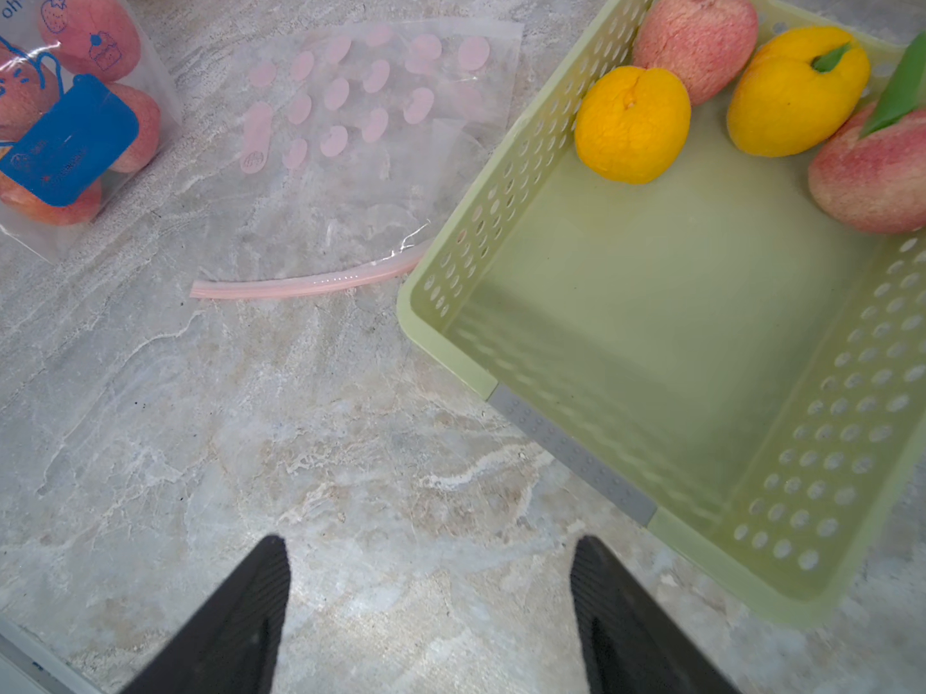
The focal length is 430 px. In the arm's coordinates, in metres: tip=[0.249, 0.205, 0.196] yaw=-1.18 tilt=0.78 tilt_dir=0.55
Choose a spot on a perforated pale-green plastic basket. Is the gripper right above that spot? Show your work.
Perforated pale-green plastic basket: pixel (886, 328)
Where the gripper would land: (481, 495)
Gap right in the picture ≈ 0.212 m
Gap up in the picture ≈ 0.082 m
Picture right, in the arm's axes = (cos(yaw), sin(yaw)) = (cos(-1.18), sin(-1.18)) = (0.381, -0.925)
Picture up, in the arm's axes = (-sin(yaw), cos(yaw)) = (0.925, 0.381)
Move = gap right × picture right + gap up × picture up = 0.212 × (0.381, -0.925) + 0.082 × (0.925, 0.381) = (0.157, -0.165) m
New position = tip + move = (0.249, 0.205) + (0.157, -0.165) = (0.406, 0.040) m
Distance to move = √(0.157² + (-0.165)²) = 0.228 m
Lined up (within 0.02 m)? 0.228 ≥ 0.02, so no
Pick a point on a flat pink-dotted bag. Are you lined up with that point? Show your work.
Flat pink-dotted bag: pixel (370, 129)
Where the gripper would land: (481, 495)
Gap right in the picture ≈ -0.083 m
Gap up in the picture ≈ 0.256 m
Picture right, in the arm's axes = (cos(yaw), sin(yaw)) = (cos(-1.18), sin(-1.18)) = (0.381, -0.925)
Picture up, in the arm's axes = (-sin(yaw), cos(yaw)) = (0.925, 0.381)
Move = gap right × picture right + gap up × picture up = -0.083 × (0.381, -0.925) + 0.256 × (0.925, 0.381) = (0.205, 0.174) m
New position = tip + move = (0.249, 0.205) + (0.205, 0.174) = (0.454, 0.379) m
Distance to move = √(0.205² + 0.174²) = 0.269 m
Lined up (within 0.02 m)? 0.269 ≥ 0.02, so no
